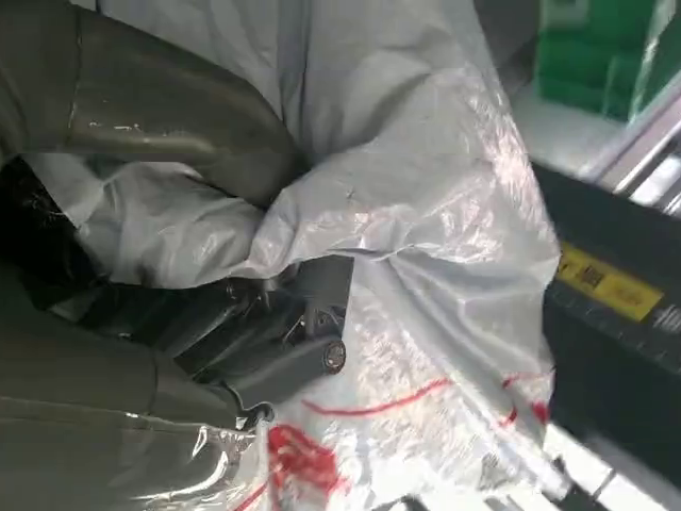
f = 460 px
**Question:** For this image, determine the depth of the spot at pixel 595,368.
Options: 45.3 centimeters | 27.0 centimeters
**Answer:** 27.0 centimeters

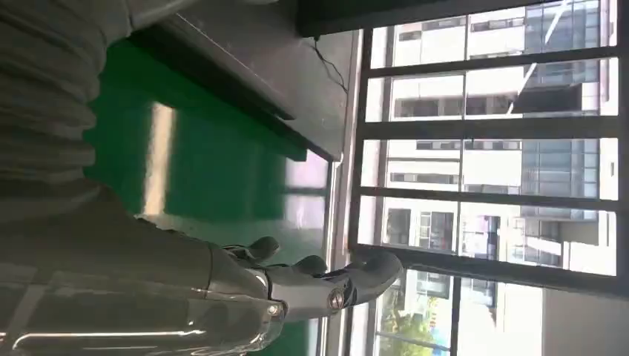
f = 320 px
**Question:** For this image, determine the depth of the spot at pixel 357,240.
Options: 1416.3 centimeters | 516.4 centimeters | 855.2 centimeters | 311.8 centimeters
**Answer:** 311.8 centimeters

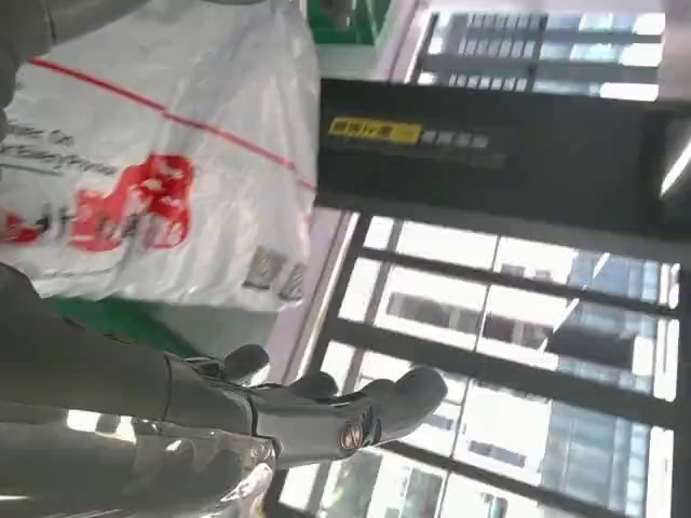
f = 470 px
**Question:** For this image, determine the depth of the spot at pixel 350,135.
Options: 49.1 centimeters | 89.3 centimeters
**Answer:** 49.1 centimeters

